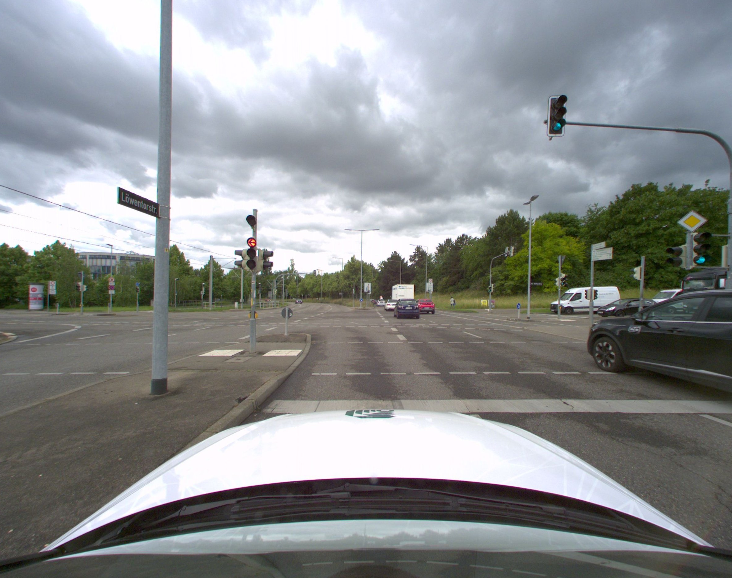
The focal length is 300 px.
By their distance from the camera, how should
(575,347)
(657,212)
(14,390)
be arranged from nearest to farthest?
(14,390), (575,347), (657,212)

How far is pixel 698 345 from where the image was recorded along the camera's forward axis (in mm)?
4373

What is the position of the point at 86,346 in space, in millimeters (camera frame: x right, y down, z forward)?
(-9347, 1912, 9904)

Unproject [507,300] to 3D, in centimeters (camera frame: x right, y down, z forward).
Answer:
(2137, 171, 4498)

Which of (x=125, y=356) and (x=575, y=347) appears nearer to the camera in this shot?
(x=125, y=356)

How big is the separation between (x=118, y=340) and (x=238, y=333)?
4.14 metres

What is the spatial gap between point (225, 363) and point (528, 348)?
830cm

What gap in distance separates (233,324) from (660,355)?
60.8ft

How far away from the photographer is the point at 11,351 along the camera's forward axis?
9165 millimetres

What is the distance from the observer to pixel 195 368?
6391mm

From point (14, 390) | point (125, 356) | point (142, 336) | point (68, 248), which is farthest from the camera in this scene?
point (68, 248)

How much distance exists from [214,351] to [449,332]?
9.11 metres

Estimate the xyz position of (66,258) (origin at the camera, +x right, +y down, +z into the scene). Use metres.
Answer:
(-45.22, -4.47, 45.16)

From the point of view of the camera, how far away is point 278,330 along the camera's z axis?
1381 centimetres

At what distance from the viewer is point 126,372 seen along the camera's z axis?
6129 millimetres

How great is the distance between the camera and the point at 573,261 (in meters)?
44.5

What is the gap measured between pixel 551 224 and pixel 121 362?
184ft

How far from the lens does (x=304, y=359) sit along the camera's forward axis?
727 cm

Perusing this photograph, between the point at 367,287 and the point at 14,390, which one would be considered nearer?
the point at 14,390

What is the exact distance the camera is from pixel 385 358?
7507 mm

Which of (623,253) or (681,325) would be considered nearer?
(681,325)

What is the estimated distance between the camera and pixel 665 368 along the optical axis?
16.0 ft

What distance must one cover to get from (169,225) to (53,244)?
7408 cm
